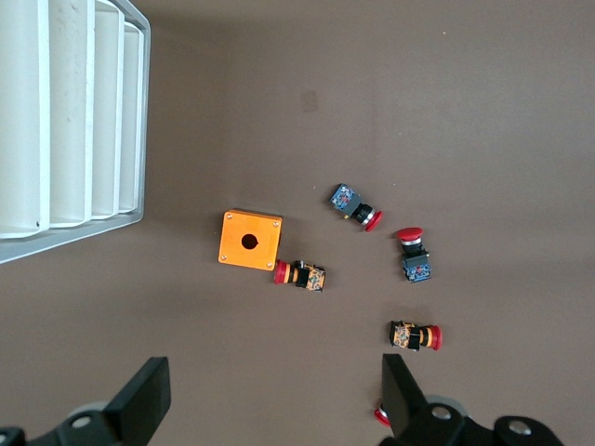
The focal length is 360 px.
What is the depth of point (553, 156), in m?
0.539
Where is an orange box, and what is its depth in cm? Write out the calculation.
Position in the image: (251, 234)
Opposite edges: (221, 235), (278, 244)
Apparent span = sqrt((278 - 221)^2 + (244 - 235)^2) = 58 px
Actual span: about 7.9 cm
Depth = focal length * actual span / apparent span = 360 * 7.9 / 58 = 49.0 cm
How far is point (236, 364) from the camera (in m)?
0.589
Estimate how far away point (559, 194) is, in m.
0.548
